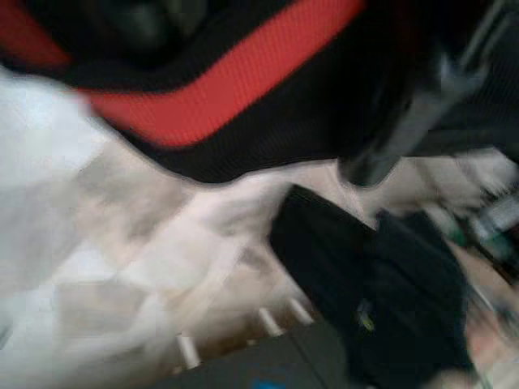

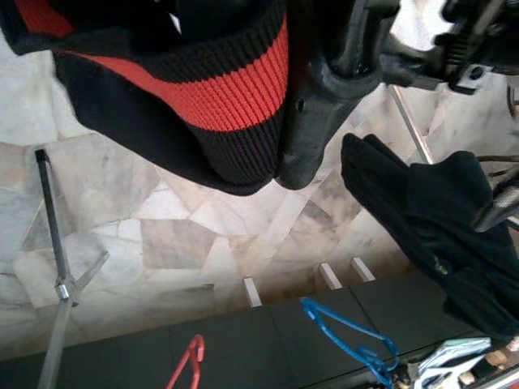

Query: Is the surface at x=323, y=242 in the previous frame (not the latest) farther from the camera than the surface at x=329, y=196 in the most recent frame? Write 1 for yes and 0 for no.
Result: 0
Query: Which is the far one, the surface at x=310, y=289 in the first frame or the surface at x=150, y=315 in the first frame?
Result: The surface at x=150, y=315 in the first frame.
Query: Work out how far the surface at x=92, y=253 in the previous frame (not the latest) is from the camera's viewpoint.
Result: ~90.1 cm.
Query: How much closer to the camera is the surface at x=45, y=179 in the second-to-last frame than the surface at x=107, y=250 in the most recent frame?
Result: 31.9 cm.
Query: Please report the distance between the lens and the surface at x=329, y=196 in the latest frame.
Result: ~128.9 cm.
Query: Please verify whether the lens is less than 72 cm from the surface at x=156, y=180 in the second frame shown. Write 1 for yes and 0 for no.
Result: 0
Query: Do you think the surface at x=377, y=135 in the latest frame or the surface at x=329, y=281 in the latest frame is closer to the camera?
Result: The surface at x=377, y=135 in the latest frame.
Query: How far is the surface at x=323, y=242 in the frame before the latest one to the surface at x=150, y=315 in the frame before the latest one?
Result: ~66.9 cm.
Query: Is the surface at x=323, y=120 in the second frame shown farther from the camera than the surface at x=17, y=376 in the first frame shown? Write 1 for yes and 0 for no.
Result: 0
